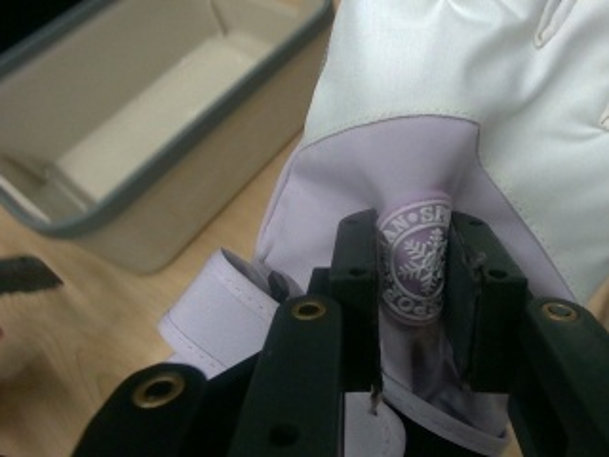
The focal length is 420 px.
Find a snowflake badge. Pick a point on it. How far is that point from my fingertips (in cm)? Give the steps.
Where the fingertips would meet: at (401, 252), depth: about 11.2 cm
Snowflake badge: at (415, 225), depth: about 9.2 cm
Forward = object depth - fingertip depth = 9.2 - 11.2 = -2.0 cm
Right of the fingertips: about 0.2 cm
Down from the fingertips: about -0.7 cm
Straight-line distance = sqrt(forward^2 + right^2 + down^2) = sqrt((-2.0)^2 + 0.2^2 + (-0.7)^2) = 2.1 cm
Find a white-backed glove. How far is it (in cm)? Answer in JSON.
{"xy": [524, 113], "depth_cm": 10.1}
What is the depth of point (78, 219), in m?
0.23
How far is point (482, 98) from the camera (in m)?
0.10
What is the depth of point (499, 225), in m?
0.11
